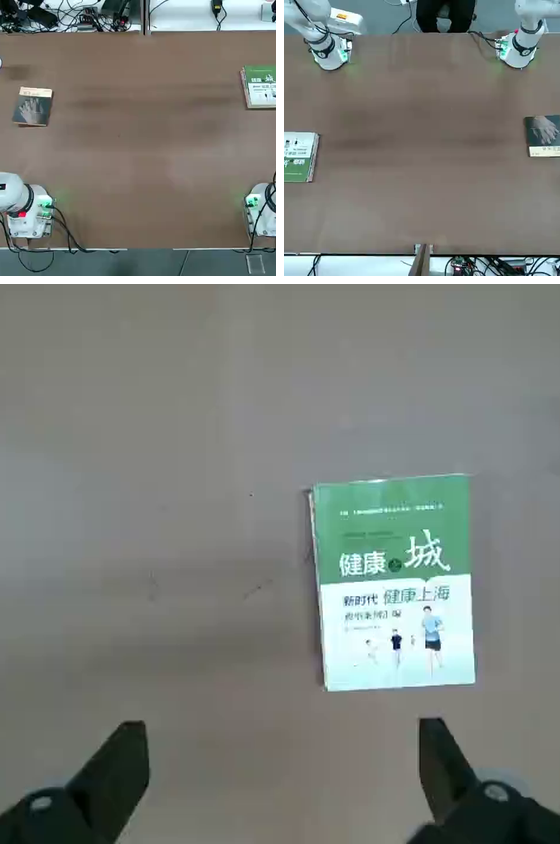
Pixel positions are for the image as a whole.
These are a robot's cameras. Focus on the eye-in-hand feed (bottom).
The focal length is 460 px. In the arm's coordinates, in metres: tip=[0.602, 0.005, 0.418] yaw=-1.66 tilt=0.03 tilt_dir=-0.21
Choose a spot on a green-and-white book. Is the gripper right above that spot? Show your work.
Green-and-white book: at (394, 583)
Spot straight below the gripper: (305, 575)
Offset right in the picture: about 0.101 m
Offset up in the picture: about -0.006 m
Picture right, in the arm's axes = (cos(yaw), sin(yaw)) = (cos(-1.66), sin(-1.66)) = (-0.089, -0.996)
Picture up, in the arm's axes = (-sin(yaw), cos(yaw)) = (0.996, -0.089)
Move = offset right * picture right + offset up * picture up = 0.101 * (-0.089, -0.996) + (-0.006) * (0.996, -0.089) = (-0.015, -0.100) m
Target = tip + move = (0.602, 0.005) + (-0.015, -0.100) = (0.587, -0.095) m
Length of the move = sqrt((-0.015)^2 + (-0.100)^2) = 0.101 m
Lined up (within 0.02 m)? 0.101 >= 0.02, so no
